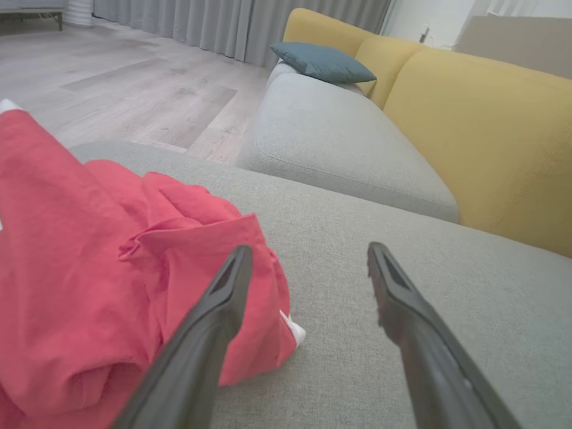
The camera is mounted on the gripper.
Question: Which has the larger distance to the camera, the point at (183,269) or the point at (162,124)?
Answer: The more distant is the point at (162,124).

Question: Is it the point at (317,72) or the point at (422,24) that's closer to the camera?
Answer: Closer: the point at (317,72)

Question: Distance from camera to the point at (503,61): does it exceed 5.8 feet? True or false?
Answer: False.

Question: I want to know how far the point at (394,65) is from the camera.
Answer: 5.1 feet or so.

Question: depth from camera for the point at (101,109)
Answer: The point at (101,109) sits about 4.6 feet away.

